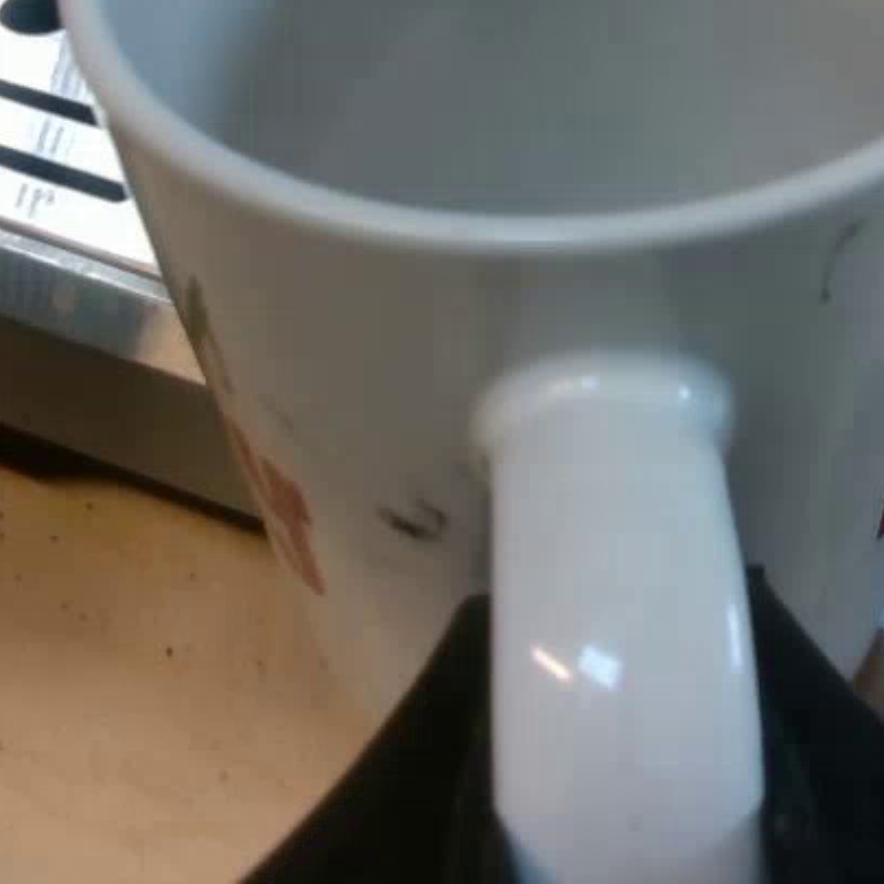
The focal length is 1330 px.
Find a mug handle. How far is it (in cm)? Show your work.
Location: (618, 578)
Edge pixels: (491, 627), (749, 614)
Apparent size = sqrt((749 - 491)**2 + (627 - 614)**2) = 258 px
Real size ~ 1.7 cm
Distance = focal length * real size / apparent size = 1330 * 1.7 / 258 = 8.8 cm
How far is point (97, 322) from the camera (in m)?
0.229
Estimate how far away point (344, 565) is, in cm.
13.3
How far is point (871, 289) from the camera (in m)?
0.107
